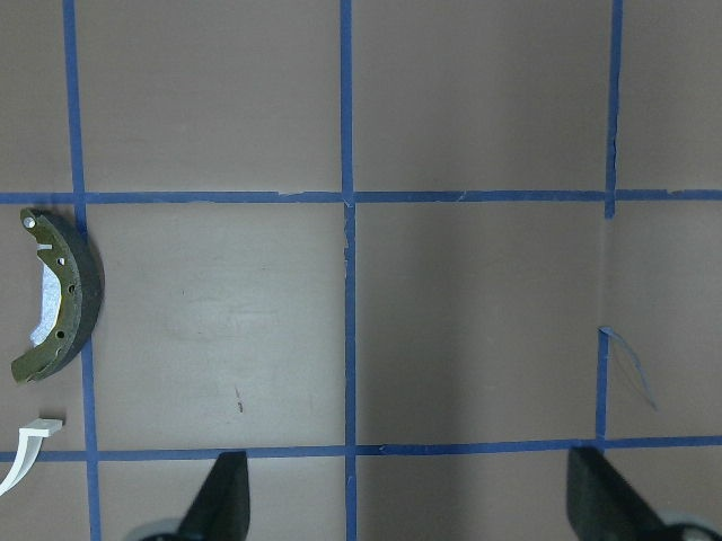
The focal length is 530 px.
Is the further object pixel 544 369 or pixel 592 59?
pixel 544 369

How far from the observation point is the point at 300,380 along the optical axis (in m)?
0.50

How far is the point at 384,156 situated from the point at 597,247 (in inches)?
8.50

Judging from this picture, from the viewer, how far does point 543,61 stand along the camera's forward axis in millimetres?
460

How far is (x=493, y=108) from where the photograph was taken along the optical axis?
0.47 meters

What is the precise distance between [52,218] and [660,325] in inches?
22.13

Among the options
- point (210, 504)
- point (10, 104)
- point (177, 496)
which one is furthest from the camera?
point (177, 496)

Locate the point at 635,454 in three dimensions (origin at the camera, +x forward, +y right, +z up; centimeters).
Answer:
(52.8, 26.7, -18.3)

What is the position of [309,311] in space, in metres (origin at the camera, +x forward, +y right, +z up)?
(0.487, -0.056, -0.036)

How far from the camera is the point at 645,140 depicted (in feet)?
1.56

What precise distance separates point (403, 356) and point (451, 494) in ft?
0.50

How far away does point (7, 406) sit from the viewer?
0.49 metres

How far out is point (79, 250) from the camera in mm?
455

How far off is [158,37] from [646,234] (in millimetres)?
468

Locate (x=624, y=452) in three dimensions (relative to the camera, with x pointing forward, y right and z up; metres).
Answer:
(0.527, 0.255, -0.180)

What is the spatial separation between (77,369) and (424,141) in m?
0.38

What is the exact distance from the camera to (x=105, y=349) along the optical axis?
48.3 centimetres

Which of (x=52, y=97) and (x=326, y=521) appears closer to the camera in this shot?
(x=52, y=97)

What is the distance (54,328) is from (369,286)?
0.901 ft

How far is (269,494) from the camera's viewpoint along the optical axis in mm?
516

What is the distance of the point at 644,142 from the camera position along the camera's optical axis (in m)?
0.48

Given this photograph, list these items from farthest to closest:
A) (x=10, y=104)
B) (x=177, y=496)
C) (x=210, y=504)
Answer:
(x=177, y=496), (x=10, y=104), (x=210, y=504)

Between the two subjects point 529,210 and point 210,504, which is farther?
point 529,210
